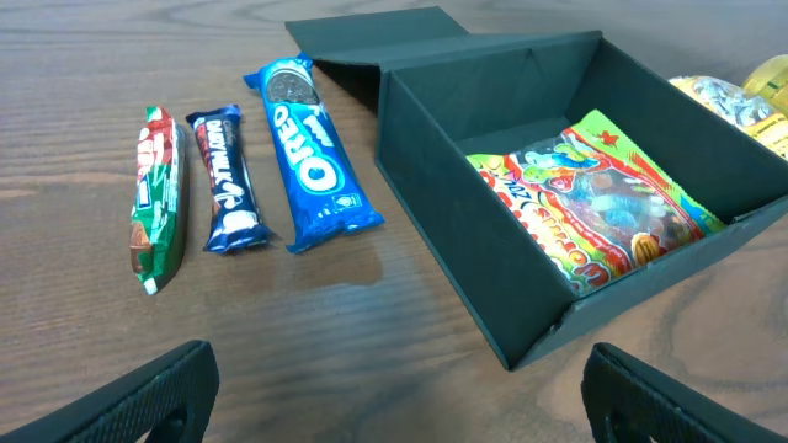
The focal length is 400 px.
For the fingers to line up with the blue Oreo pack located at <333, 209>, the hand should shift 3.7 centimeters left.
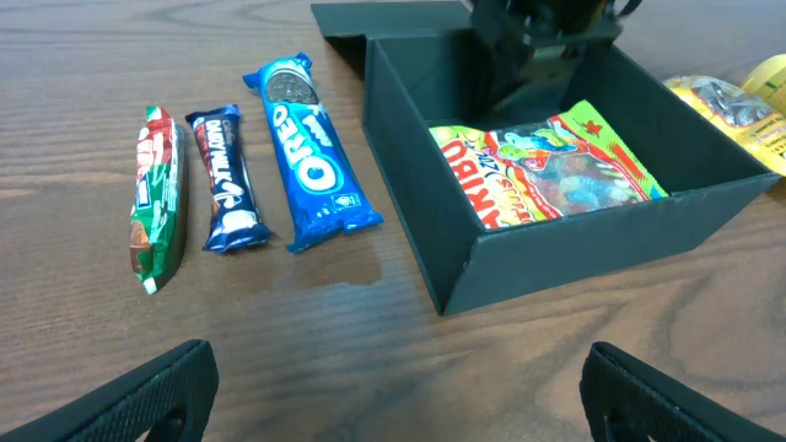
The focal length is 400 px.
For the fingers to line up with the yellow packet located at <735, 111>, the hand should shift 31.9 centimeters right.
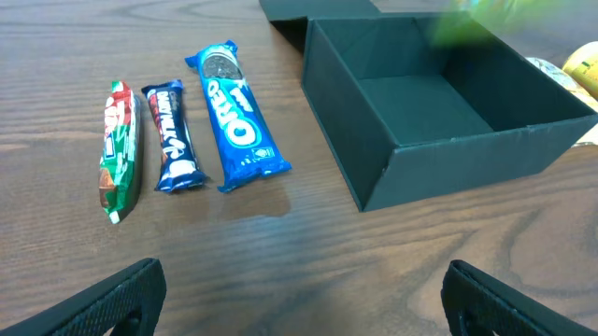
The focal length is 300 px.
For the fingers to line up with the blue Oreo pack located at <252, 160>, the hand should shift 3.7 centimeters left.
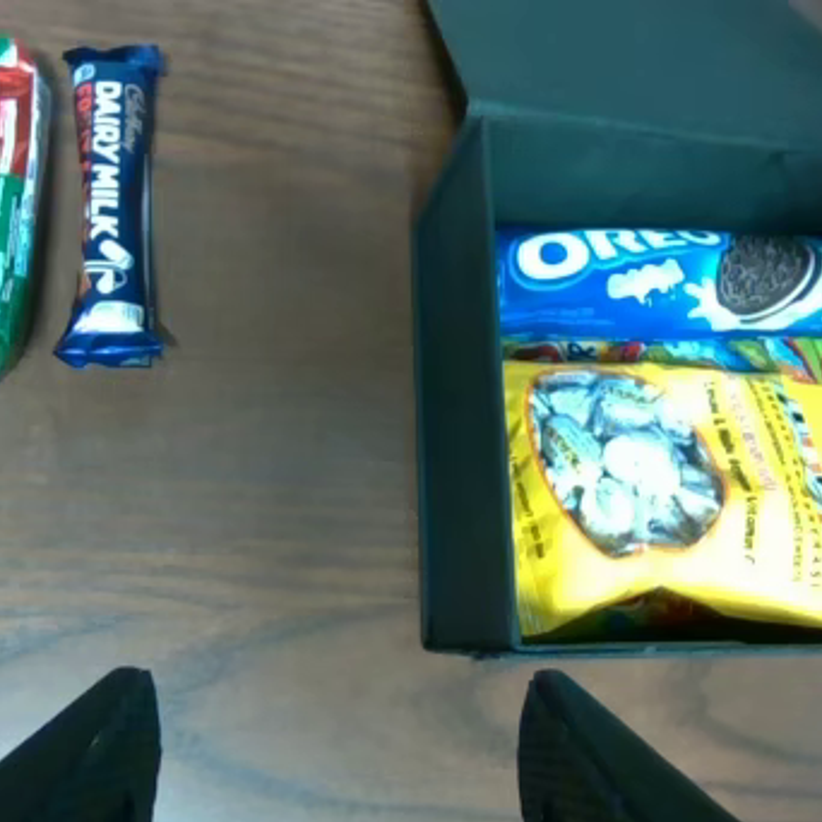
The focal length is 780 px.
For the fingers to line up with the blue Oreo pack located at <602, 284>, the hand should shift 10.6 centimeters right.
